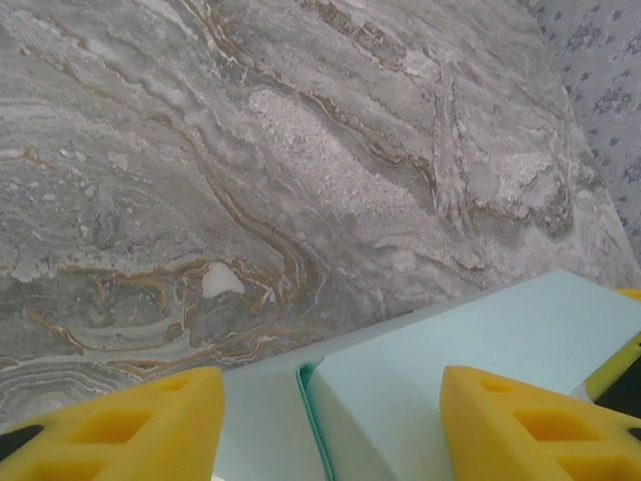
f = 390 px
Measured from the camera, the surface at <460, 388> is 8 cm away.
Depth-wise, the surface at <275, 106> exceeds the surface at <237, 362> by 6 cm.
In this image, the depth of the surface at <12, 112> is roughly 17 cm.
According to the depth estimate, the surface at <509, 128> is 44 cm from the camera.
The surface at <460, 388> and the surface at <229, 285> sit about 14 cm from each other.
